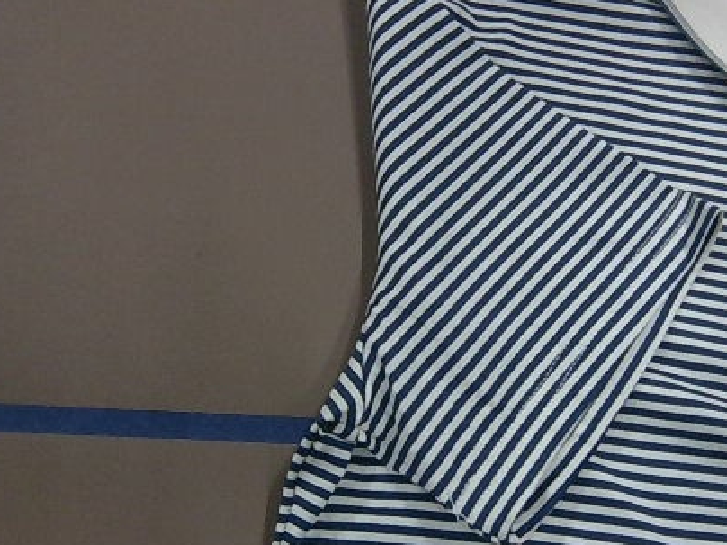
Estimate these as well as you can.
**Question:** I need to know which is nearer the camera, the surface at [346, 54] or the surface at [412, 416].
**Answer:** The surface at [412, 416], I think.

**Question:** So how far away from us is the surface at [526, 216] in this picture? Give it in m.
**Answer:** 0.337 metres or so.

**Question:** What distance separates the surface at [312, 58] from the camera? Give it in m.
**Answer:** Maybe 0.364 metres.

